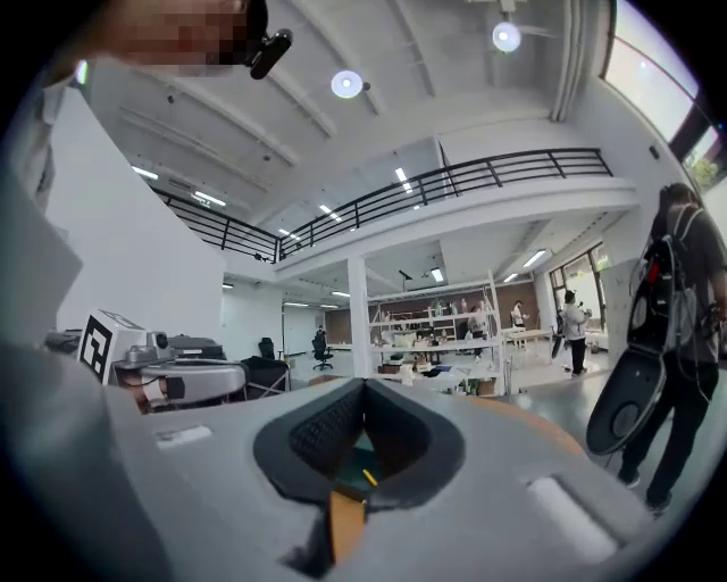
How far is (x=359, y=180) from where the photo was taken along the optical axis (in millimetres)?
4830

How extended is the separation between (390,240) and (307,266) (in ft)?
6.018

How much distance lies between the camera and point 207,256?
1.632 metres

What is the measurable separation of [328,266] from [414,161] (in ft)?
12.939

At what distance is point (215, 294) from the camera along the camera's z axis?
1.677 meters

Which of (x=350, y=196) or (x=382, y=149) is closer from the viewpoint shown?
(x=382, y=149)

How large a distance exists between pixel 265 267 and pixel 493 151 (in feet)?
17.818

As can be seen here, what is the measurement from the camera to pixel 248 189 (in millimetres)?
4575

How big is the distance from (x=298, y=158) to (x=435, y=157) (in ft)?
13.075

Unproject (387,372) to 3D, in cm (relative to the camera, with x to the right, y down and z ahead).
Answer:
(35.2, 128.2, 258.1)

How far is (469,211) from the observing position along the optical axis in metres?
2.080

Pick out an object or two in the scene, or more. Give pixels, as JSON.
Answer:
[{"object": "knife", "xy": [369, 477]}]

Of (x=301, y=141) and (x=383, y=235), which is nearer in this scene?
(x=383, y=235)

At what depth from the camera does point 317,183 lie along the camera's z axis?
3927 mm

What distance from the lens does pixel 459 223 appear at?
2.146 meters

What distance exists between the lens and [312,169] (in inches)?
158.25

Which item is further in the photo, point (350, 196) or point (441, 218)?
point (350, 196)

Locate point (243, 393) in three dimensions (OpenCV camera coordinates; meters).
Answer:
(-0.977, 0.817, 1.085)
